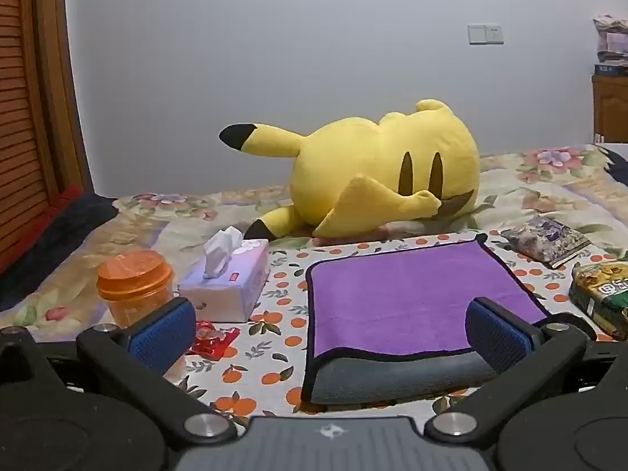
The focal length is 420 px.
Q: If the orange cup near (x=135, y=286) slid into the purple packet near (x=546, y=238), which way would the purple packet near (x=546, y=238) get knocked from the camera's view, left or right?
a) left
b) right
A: b
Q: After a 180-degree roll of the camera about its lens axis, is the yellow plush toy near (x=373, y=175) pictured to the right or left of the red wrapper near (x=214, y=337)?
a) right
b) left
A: b
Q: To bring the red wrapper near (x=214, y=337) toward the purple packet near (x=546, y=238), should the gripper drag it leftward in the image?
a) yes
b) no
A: b
